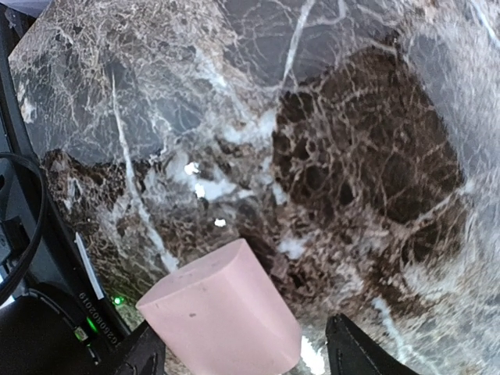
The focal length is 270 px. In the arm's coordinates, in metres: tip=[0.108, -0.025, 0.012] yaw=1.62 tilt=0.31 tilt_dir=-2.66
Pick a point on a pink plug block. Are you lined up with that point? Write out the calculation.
Pink plug block: pixel (217, 310)
Going straight down, the gripper lands at: (249, 330)
Gap right in the picture ≈ -0.006 m
Gap up in the picture ≈ 0.023 m
Picture right, in the arm's axes = (cos(yaw), sin(yaw)) = (cos(1.62), sin(1.62)) = (-0.049, 0.999)
Picture up, in the arm's axes = (-sin(yaw), cos(yaw)) = (-0.999, -0.049)
Move = gap right × picture right + gap up × picture up = -0.006 × (-0.049, 0.999) + 0.023 × (-0.999, -0.049) = (-0.023, -0.007) m
New position = tip + move = (0.108, -0.025) + (-0.023, -0.007) = (0.085, -0.032) m
Distance to move = √((-0.023)² + (-0.007)²) = 0.024 m
Lined up (within 0.02 m)? 0.024 ≥ 0.02, so no
